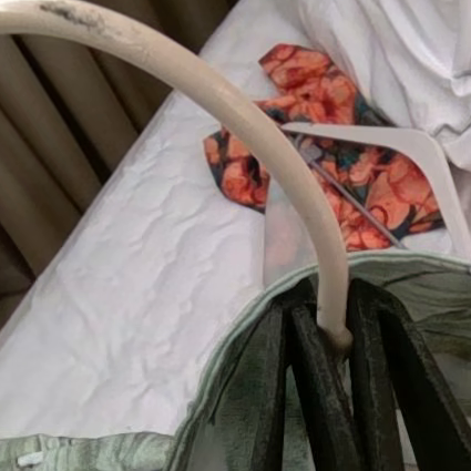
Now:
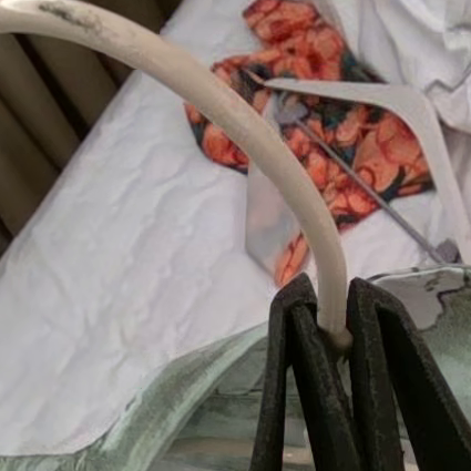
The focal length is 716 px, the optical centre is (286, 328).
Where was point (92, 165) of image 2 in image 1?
[115, 205]
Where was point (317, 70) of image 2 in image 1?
[331, 114]
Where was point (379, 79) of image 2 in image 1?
[390, 123]
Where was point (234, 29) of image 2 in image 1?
[251, 75]
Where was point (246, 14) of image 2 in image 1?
[263, 62]
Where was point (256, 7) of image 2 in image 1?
[272, 55]
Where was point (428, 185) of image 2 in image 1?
[438, 223]
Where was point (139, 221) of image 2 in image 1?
[160, 257]
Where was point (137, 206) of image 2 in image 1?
[159, 243]
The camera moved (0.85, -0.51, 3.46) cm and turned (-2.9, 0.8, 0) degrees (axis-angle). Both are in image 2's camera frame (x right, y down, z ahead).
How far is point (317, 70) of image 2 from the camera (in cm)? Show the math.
Match in image 1: (331, 114)
Lens distortion: small
With the camera's turn undone = (331, 114) rotated by (2.9, -0.8, 0) degrees = (322, 74)
Disparity in x = 322 − 317 = 5 px, too small to triangulate
Depth by eye ≈ 101.2 cm
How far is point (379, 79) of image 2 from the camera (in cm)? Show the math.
Match in image 1: (390, 123)
Lens distortion: small
With the camera's turn undone = (390, 123) rotated by (2.9, -0.8, 0) degrees = (381, 84)
Disparity in y = 84 − 79 = 5 px, too small to triangulate
Depth by eye ≈ 96.4 cm
